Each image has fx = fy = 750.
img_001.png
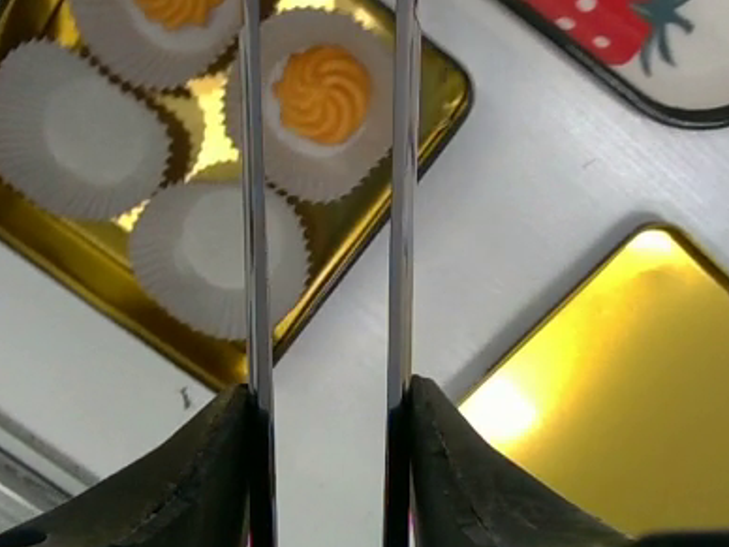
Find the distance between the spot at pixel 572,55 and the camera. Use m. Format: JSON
{"estimate_m": 0.310}
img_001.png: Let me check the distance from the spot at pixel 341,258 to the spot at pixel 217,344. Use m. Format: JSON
{"estimate_m": 0.069}
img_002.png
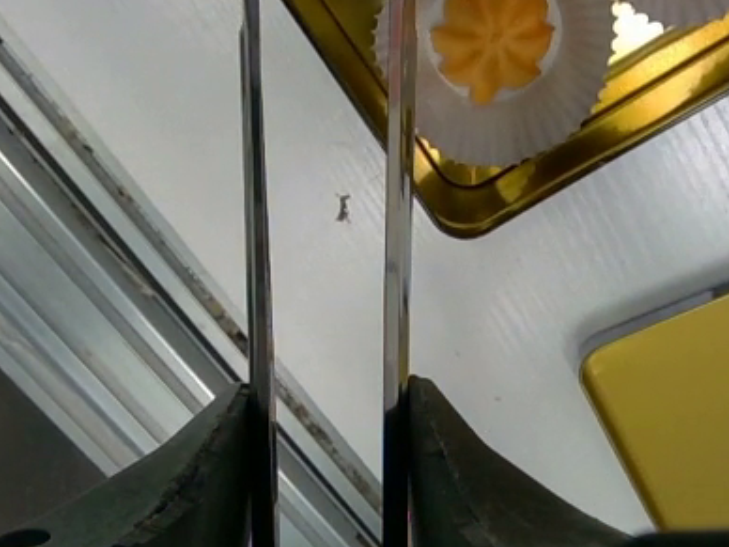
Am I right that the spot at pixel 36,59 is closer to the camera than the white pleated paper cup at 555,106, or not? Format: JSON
{"estimate": false}
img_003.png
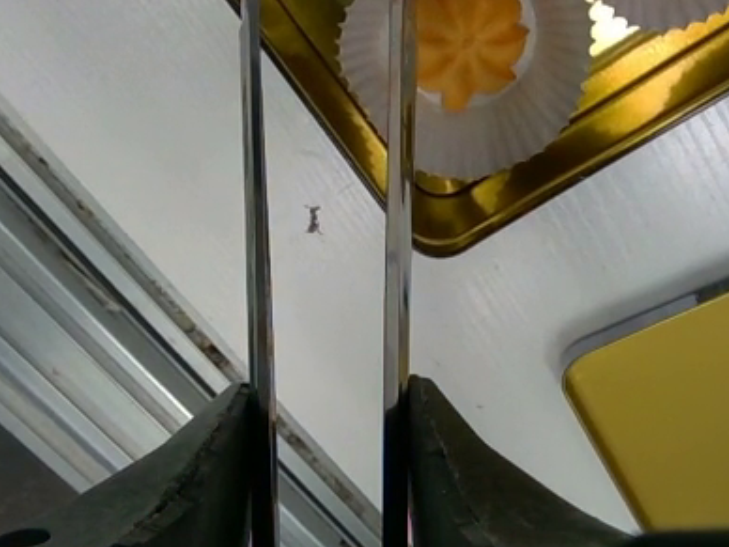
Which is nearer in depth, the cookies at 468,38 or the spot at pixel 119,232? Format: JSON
{"estimate": "cookies at 468,38"}
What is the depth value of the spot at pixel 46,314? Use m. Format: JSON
{"estimate_m": 0.341}
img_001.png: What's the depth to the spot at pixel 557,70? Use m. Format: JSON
{"estimate_m": 0.326}
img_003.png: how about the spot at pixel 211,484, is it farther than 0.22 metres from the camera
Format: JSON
{"estimate": false}
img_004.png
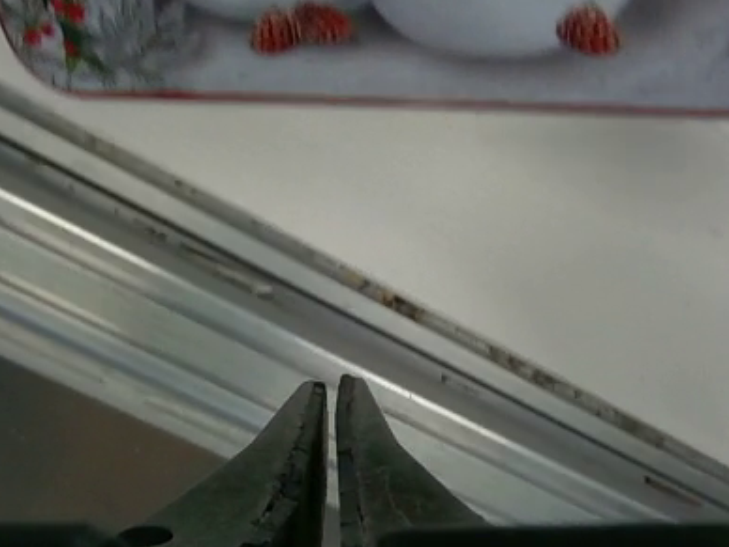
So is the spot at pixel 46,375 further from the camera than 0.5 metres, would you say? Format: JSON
{"estimate": false}
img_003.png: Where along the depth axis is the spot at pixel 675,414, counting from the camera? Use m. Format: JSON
{"estimate_m": 0.329}
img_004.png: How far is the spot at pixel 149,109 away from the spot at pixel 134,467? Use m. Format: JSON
{"estimate_m": 0.194}
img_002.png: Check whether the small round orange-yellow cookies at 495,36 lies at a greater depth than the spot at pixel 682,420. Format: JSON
{"estimate": false}
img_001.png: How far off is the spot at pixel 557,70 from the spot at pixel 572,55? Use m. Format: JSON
{"estimate_m": 0.017}
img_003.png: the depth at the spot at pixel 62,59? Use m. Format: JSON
{"estimate_m": 0.282}
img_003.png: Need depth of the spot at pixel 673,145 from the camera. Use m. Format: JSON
{"estimate_m": 0.272}
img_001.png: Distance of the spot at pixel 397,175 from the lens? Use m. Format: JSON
{"estimate_m": 0.312}
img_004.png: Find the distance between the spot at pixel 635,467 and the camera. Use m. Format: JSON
{"estimate_m": 0.288}
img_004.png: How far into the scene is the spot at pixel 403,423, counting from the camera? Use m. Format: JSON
{"estimate_m": 0.290}
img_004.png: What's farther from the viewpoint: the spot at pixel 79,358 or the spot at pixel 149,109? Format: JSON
{"estimate": "spot at pixel 79,358"}
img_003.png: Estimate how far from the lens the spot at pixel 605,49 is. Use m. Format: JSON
{"estimate_m": 0.254}
